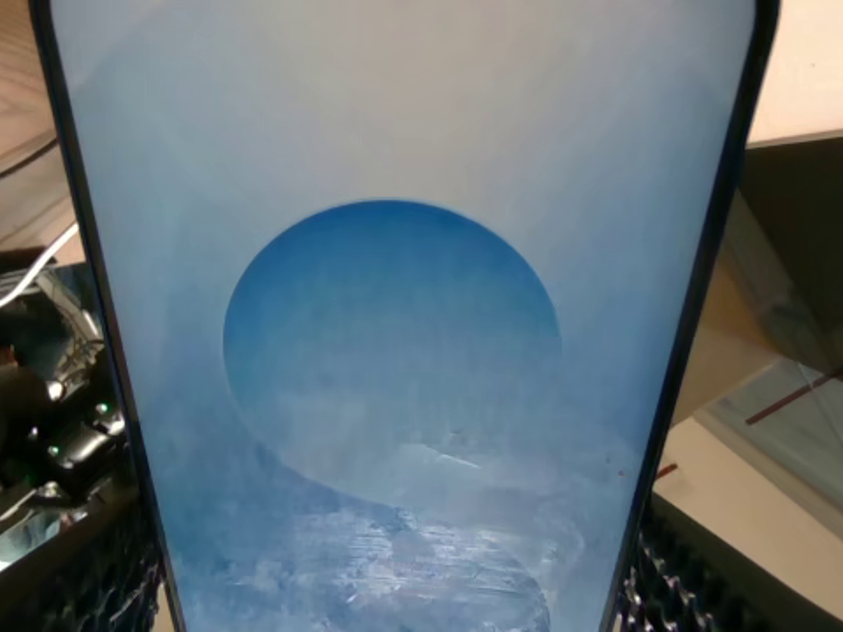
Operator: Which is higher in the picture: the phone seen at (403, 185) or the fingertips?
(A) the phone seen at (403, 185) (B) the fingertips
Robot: A
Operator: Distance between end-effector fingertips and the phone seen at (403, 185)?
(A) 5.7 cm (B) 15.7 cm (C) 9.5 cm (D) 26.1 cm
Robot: A
